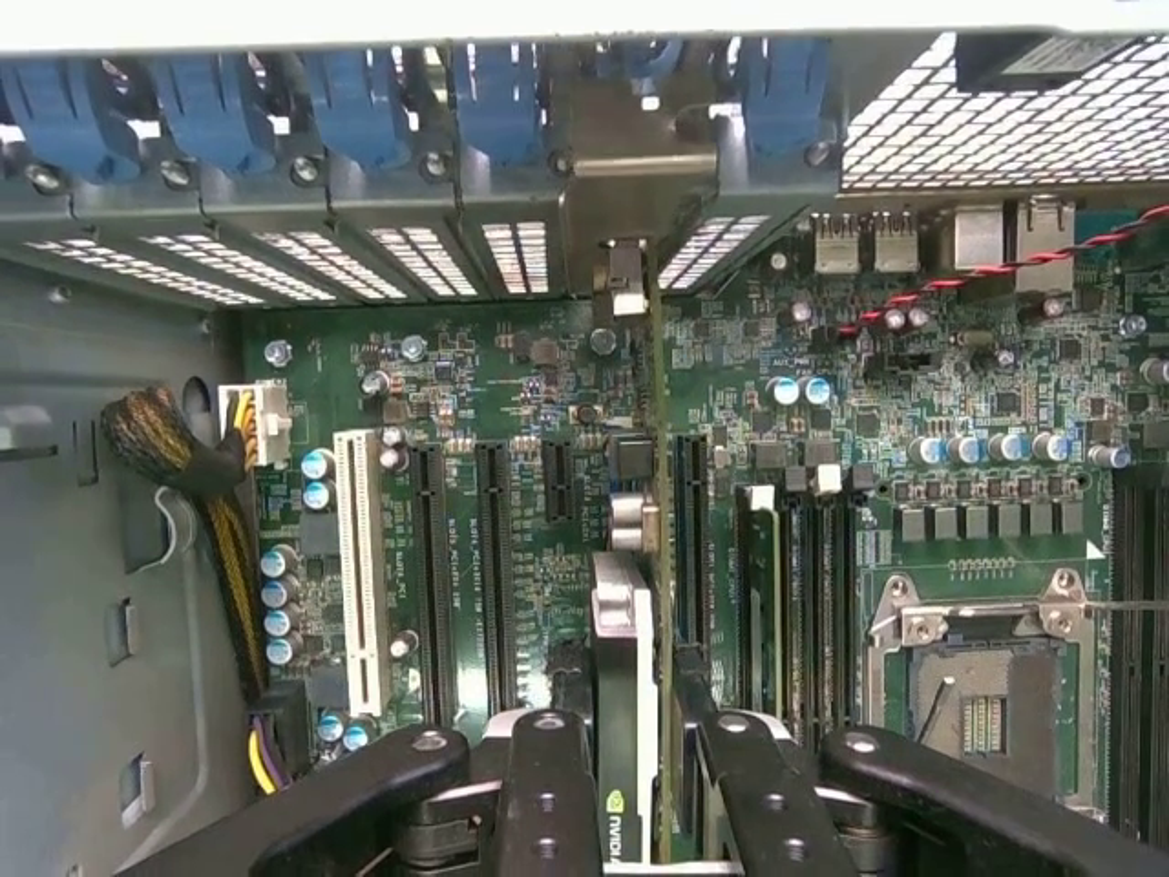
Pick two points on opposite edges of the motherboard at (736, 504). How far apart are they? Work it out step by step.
Physical size ≈ 28.8 cm
Endpoints: (256, 481), (1152, 525)
Apparent size = sqrt((1152 - 256)^2 + (525 - 481)^2) = 897 px
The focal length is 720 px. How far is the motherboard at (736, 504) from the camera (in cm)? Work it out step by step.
Distance = focal length * physical size / apparent size = 720 * 28.8 / 897 = 23.1 cm
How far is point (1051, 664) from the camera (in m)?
0.234
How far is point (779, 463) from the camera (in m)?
0.225
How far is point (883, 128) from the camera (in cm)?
14.6
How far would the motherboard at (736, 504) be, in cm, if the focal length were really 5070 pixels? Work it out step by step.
Distance = focal length * physical size / apparent size = 5070 * 28.8 / 897 = 162.8 cm
